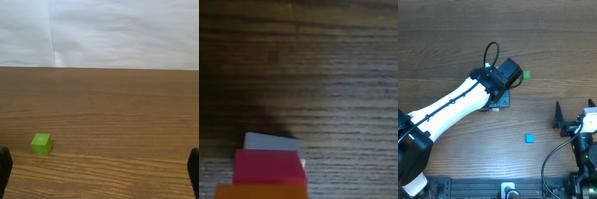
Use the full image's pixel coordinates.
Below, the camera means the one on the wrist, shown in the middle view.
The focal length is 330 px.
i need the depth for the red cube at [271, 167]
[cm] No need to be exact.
12 centimetres
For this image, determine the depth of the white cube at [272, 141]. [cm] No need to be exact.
16 centimetres
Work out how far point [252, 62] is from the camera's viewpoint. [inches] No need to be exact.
6 inches
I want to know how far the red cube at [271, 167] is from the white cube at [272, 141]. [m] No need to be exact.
0.04 metres
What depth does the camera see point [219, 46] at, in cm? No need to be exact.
15 centimetres
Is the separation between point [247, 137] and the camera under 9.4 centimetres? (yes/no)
no
